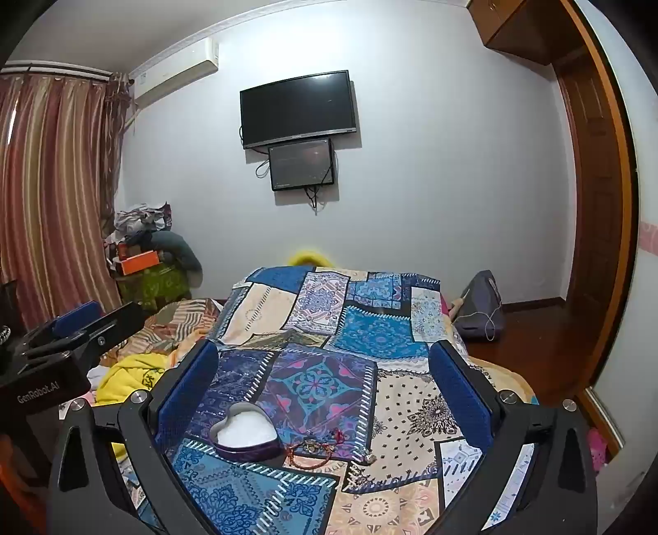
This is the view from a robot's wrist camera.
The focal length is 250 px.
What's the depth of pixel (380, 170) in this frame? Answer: 1.44 m
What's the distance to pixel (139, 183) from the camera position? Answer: 1.72 m
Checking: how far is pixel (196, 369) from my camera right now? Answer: 0.09 m
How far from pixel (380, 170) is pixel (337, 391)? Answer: 1.37 m
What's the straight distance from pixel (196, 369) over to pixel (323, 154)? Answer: 1.50 m
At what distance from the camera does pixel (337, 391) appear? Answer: 0.40 m
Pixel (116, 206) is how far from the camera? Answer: 1.71 m
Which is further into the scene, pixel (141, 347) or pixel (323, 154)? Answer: pixel (323, 154)
